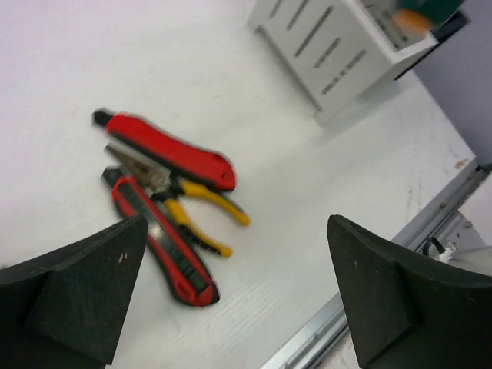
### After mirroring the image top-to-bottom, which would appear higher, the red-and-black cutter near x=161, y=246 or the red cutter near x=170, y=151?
the red-and-black cutter

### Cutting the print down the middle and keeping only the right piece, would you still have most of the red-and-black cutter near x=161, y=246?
no

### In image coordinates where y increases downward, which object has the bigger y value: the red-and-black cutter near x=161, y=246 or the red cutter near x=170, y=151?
the red-and-black cutter

